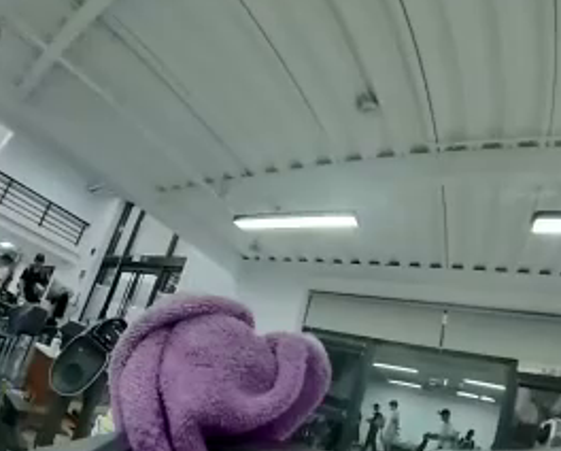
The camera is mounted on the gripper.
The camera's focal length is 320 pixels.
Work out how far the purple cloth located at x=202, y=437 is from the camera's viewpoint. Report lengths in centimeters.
Roughly 7.7 centimeters.
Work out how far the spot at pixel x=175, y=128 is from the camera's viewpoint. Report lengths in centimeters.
Roughly 261.7 centimeters.
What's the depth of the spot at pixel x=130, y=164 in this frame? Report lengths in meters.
Roughly 3.207 meters.
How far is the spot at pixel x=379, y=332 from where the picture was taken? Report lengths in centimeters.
Roughly 406.1 centimeters.
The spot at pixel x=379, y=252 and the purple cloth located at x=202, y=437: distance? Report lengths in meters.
Roughly 3.995 meters.
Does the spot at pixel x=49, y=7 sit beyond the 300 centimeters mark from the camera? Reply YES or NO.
NO.
